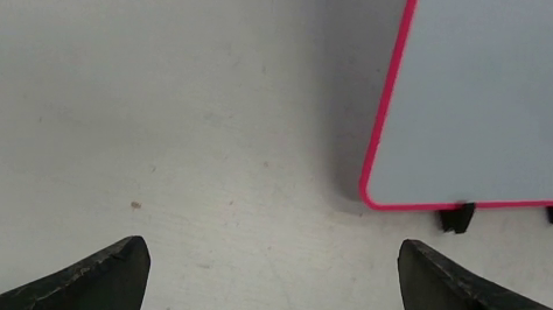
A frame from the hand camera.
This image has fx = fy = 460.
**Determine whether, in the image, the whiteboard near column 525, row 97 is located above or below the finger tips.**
Above

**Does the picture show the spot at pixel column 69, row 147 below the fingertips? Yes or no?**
No

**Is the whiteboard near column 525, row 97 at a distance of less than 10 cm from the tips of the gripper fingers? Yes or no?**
No

